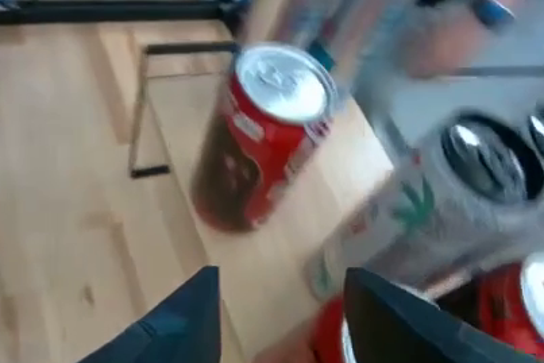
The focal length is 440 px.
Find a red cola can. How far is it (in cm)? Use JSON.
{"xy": [269, 128], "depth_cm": 22.1}
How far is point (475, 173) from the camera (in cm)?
19.0
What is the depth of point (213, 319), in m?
0.087
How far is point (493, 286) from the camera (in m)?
0.221
